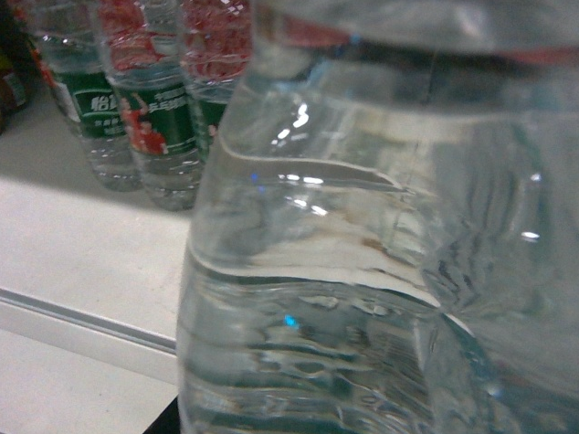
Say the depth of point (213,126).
approx. 258 mm
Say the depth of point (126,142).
approx. 327 mm
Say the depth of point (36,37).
approx. 277 mm
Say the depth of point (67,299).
approx. 271 mm
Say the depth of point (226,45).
approx. 227 mm
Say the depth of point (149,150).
approx. 295 mm
